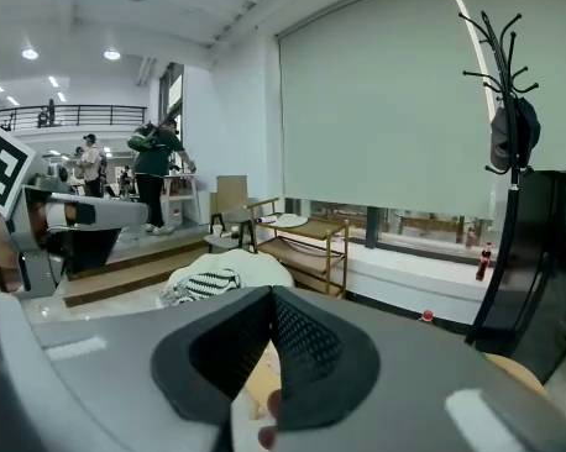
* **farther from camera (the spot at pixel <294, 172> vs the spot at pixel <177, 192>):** the spot at pixel <177, 192>
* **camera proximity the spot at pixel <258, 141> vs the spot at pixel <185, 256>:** the spot at pixel <258, 141>
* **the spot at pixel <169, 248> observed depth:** 6.1 feet
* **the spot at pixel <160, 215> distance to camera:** 7.0 feet
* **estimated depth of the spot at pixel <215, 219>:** 5.7 feet
